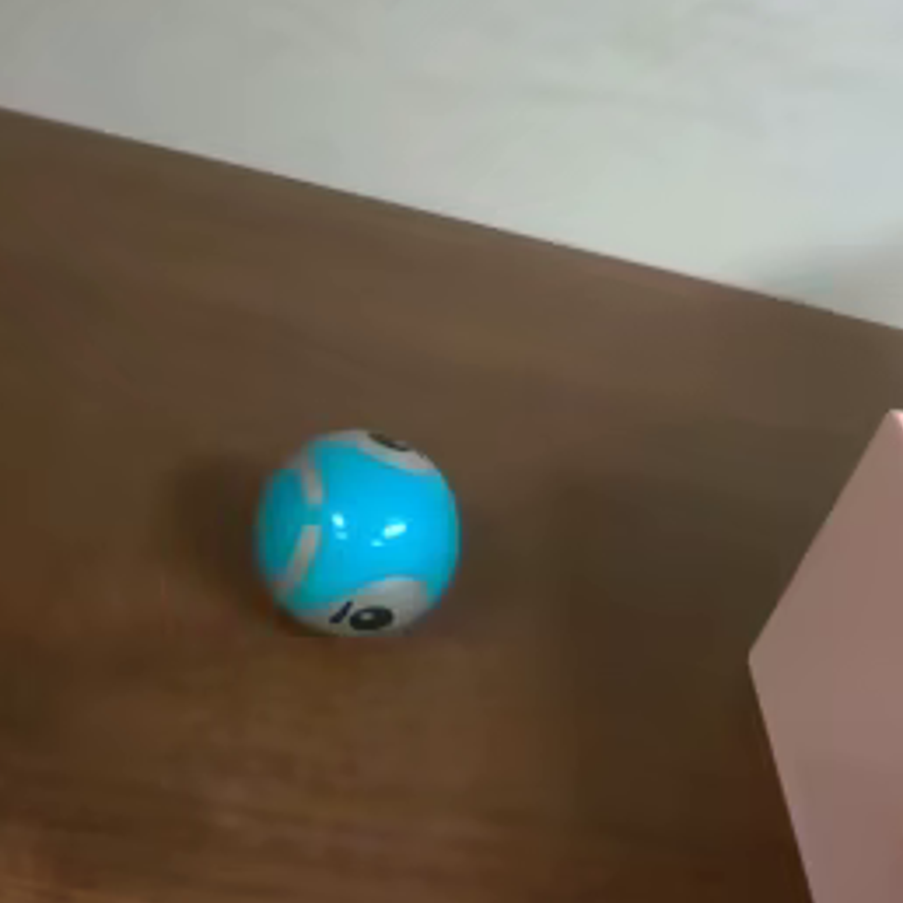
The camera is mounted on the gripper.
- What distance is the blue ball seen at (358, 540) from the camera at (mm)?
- ~310 millimetres.
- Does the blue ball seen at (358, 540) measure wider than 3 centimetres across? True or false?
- True.
